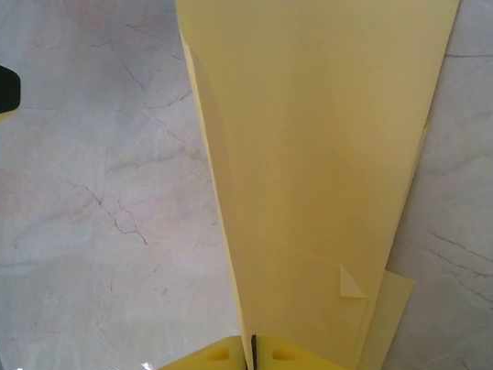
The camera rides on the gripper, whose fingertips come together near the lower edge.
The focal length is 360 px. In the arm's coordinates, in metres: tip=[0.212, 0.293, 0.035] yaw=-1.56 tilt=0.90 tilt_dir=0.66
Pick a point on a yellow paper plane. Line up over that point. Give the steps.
Yellow paper plane: at (315, 165)
Going straight down, the gripper lands at: (293, 348)
Gap right in the picture ≈ 0.010 m
Gap up in the picture ≈ 0.056 m
Picture right, in the arm's axes = (cos(yaw), sin(yaw)) = (cos(-1.56), sin(-1.56)) = (0.011, -1.000)
Picture up, in the arm's axes = (-sin(yaw), cos(yaw)) = (1.000, 0.011)
Move = gap right * picture right + gap up * picture up = 0.010 * (0.011, -1.000) + 0.056 * (1.000, 0.011) = (0.056, -0.009) m
Target = tip + move = (0.212, 0.293) + (0.056, -0.009) = (0.268, 0.284) m
Length of the move = sqrt(0.056^2 + (-0.009)^2) = 0.057 m
Already lined up (within 0.02 m)? 0.057 >= 0.02, so no
